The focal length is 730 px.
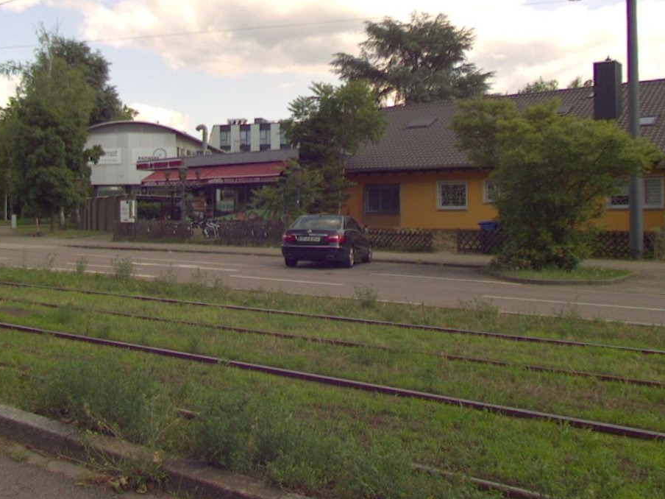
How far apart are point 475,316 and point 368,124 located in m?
24.7

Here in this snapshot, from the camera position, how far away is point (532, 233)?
19.4 m

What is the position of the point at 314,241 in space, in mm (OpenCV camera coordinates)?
(-500, -202, 19408)

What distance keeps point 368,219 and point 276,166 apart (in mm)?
5396

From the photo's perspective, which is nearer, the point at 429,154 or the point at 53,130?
the point at 429,154

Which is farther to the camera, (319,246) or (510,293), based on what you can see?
(319,246)

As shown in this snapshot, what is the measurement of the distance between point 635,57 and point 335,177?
1369 cm

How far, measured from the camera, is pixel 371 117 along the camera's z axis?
1335 inches

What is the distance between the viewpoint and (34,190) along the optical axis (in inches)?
1649

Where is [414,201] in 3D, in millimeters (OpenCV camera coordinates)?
(3741, -2214, 34864)

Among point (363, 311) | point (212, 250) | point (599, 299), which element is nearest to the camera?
point (363, 311)

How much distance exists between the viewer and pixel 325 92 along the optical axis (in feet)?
109

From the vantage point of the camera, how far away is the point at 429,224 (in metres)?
34.6

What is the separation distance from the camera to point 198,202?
126 ft

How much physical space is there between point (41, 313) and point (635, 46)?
18.6 m

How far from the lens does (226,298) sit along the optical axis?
11.8 metres

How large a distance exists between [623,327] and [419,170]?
24.6 meters

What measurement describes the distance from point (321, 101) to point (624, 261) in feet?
50.9

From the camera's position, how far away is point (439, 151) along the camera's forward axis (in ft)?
115

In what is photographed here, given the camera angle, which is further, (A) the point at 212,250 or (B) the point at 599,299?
(A) the point at 212,250

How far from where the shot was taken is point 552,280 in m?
16.5

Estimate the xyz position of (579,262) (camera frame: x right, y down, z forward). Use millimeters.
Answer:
(5873, 261, 18737)

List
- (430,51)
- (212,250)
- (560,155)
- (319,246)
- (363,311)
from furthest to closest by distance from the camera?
1. (430,51)
2. (212,250)
3. (319,246)
4. (560,155)
5. (363,311)
